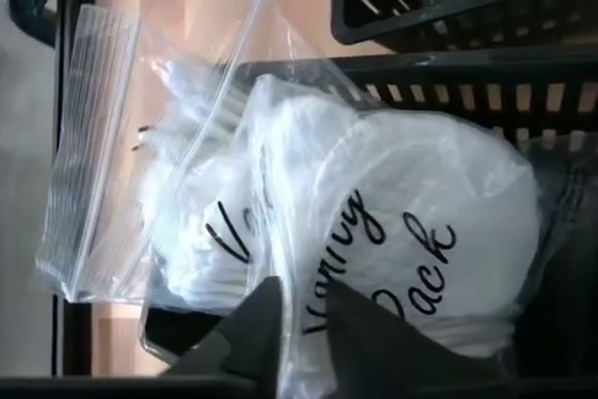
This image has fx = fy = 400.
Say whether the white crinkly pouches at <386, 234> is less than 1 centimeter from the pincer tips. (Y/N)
N

